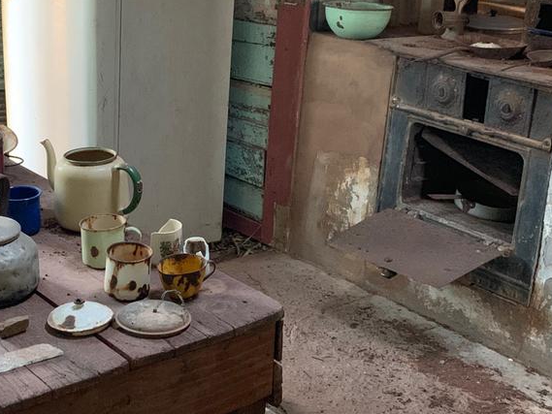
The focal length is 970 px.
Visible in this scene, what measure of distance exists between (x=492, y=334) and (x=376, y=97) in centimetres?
106

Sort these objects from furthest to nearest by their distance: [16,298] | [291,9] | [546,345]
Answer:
[291,9] > [546,345] > [16,298]

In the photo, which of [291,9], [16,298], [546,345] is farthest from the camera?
[291,9]

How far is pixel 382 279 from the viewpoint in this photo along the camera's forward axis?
13.8ft

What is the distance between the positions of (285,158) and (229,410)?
101 inches

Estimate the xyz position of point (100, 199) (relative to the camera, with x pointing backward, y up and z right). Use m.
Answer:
(-2.33, 0.02, -0.43)

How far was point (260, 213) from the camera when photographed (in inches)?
186

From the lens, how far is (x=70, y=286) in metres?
2.09

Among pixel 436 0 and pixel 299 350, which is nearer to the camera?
pixel 299 350

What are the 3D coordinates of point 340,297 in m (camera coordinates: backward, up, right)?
(-4.22, -0.39, 0.28)

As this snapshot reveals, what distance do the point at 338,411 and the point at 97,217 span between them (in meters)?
1.45

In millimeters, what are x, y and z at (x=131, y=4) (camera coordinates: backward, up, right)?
(-4073, 860, -613)

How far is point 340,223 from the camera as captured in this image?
4.36m

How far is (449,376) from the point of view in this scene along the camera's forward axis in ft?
11.9

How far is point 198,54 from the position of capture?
4332mm

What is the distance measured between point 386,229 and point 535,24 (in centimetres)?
99

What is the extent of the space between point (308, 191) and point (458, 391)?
130cm

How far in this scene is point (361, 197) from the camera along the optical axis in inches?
166

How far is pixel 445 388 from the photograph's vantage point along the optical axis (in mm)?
3534

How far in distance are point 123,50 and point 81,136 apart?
41 centimetres

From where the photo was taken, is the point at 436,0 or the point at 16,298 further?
the point at 436,0

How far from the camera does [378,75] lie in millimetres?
4036
